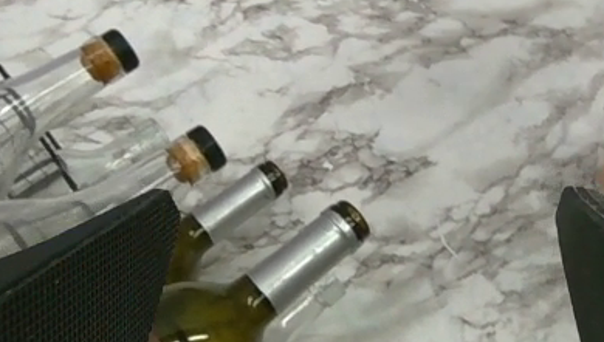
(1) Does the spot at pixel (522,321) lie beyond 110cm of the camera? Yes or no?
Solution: no
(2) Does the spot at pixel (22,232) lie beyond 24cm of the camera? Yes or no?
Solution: yes
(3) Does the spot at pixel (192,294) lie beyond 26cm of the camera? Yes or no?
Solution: yes
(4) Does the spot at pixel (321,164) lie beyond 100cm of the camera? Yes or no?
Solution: no
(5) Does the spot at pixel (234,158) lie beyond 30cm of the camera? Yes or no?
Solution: yes
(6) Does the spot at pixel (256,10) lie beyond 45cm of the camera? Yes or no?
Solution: yes
